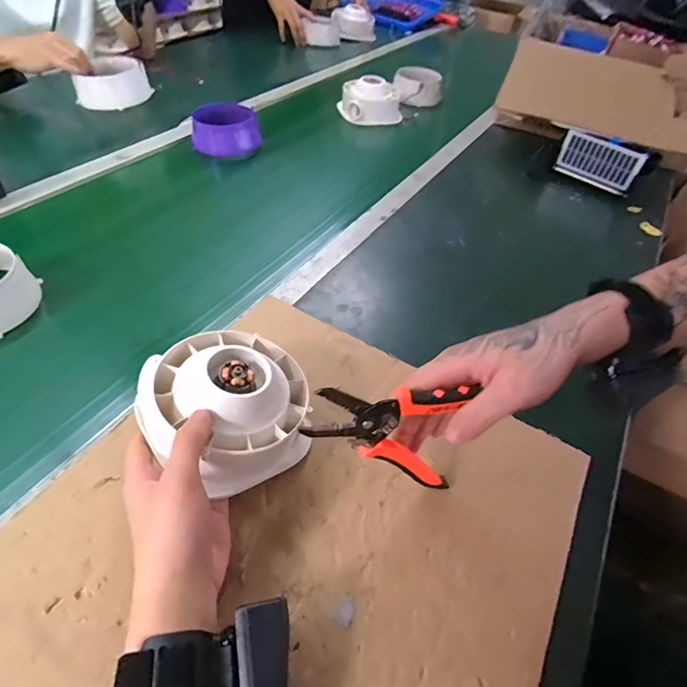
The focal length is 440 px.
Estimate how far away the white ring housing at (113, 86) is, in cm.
81.2
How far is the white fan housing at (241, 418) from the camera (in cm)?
38.1
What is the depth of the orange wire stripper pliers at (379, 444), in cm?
34.8
